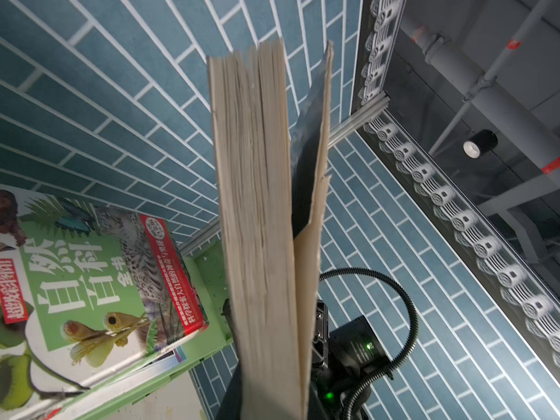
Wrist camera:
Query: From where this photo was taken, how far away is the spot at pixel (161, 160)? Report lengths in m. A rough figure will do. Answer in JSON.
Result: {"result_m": 0.48}
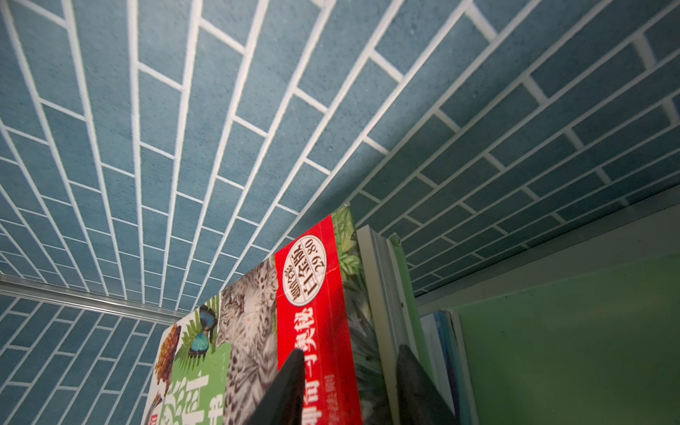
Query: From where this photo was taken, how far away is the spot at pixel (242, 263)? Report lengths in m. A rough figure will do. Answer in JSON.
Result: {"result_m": 0.49}
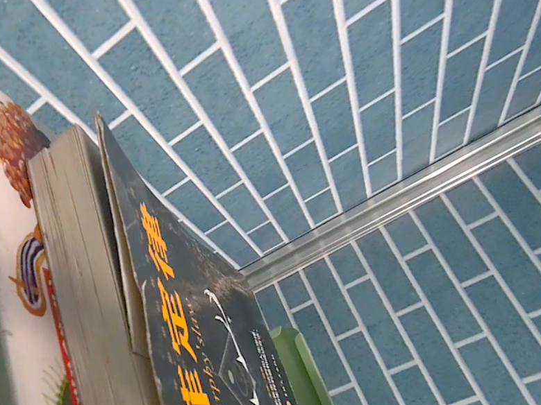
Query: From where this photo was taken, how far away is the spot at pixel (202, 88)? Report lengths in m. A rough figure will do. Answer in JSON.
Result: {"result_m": 0.41}
